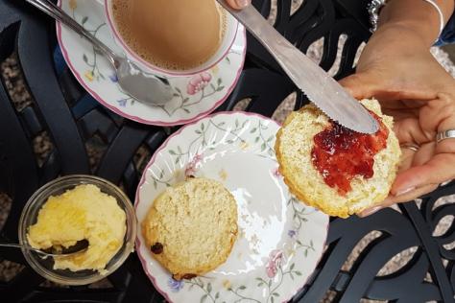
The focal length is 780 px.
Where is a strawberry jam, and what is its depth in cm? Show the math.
Pixel: (347, 153)
Opposite edges: (318, 170), (388, 129)
Apparent span = √((388 − 318)² + (170 − 129)²) = 81 px
True span ≈ 4.9 cm
Depth = focal length × true span / apparent span = 780 × 4.9 / 81 = 47.2 cm
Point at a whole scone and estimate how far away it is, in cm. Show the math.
Pixel: (319, 179)
Opposite edges: (275, 144), (391, 184)
Apparent span = √((391 − 275)² + (184 − 144)²) = 123 px
True span ≈ 7.5 cm
Depth = focal length × true span / apparent span = 780 × 7.5 / 123 = 47.6 cm
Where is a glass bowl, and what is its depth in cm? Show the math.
Pixel: (49, 262)
Opposite edges: (22, 250), (133, 208)
Apparent span = √((133 − 22)² + (250 − 208)²) = 119 px
True span ≈ 7.7 cm
Depth = focal length × true span / apparent span = 780 × 7.7 / 119 = 50.5 cm
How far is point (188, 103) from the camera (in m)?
0.549
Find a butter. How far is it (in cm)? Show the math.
Pixel: (80, 226)
Opposite edges: (29, 228), (126, 227)
Apparent span = √((126 − 29)² + (228 − 227)²) = 97 px
True span ≈ 6.2 cm
Depth = focal length × true span / apparent span = 780 × 6.2 / 97 = 49.9 cm
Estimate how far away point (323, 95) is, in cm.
46.5
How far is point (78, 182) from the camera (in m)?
0.515
